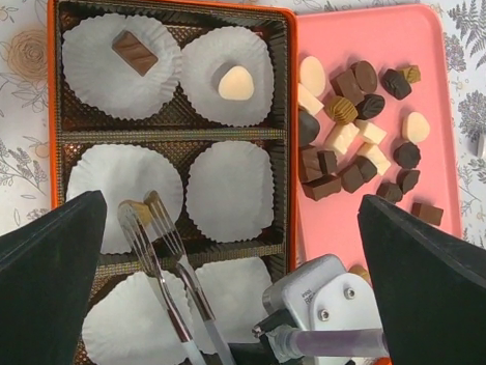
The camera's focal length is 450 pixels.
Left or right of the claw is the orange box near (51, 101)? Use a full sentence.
In the photo, the orange box near (51, 101) is found to the left of the gripper.
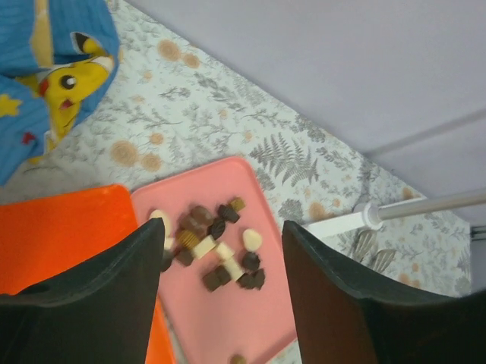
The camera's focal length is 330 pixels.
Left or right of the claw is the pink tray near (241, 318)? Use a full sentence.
In the photo, the pink tray near (241, 318) is found to the right of the gripper.
